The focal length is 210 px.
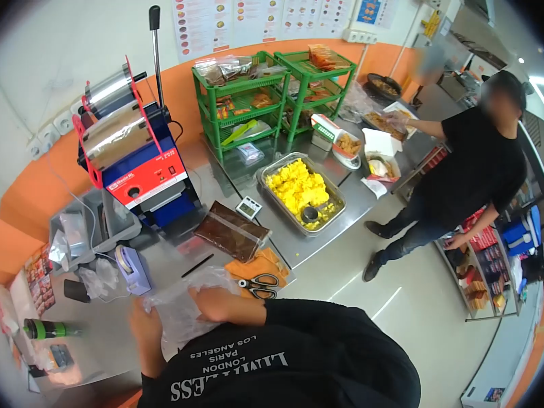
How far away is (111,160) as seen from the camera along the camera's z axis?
1.000 feet

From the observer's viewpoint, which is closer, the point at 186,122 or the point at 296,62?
the point at 296,62

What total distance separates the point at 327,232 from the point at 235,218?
1.088 ft

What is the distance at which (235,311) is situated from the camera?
39.0 cm

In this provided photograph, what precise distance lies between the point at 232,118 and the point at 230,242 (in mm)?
434

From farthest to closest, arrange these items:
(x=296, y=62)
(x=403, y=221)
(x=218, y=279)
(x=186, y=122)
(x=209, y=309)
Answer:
1. (x=403, y=221)
2. (x=186, y=122)
3. (x=296, y=62)
4. (x=218, y=279)
5. (x=209, y=309)

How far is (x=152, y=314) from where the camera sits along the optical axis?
39.6 centimetres

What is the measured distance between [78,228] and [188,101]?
2.292 feet

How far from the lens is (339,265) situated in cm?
172.1

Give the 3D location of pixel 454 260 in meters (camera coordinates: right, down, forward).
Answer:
(1.818, 0.544, 1.396)

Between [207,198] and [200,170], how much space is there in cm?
15.4

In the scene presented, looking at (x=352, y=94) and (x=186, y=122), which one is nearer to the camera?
(x=186, y=122)

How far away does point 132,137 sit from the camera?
0.993 feet

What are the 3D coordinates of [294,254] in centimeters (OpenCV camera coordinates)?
(7.7, 17.0, 68.4)

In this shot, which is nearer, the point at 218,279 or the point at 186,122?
the point at 218,279

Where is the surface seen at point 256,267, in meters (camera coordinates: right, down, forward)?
(-0.047, 0.200, 0.638)

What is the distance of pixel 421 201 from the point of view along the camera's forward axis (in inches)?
49.96

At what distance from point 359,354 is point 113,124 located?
0.53 m

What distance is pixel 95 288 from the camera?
0.51 meters

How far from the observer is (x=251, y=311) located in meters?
0.38

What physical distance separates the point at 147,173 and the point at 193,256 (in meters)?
0.71

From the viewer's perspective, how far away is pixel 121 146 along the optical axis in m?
0.30

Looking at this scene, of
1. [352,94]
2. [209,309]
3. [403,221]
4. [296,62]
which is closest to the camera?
[209,309]
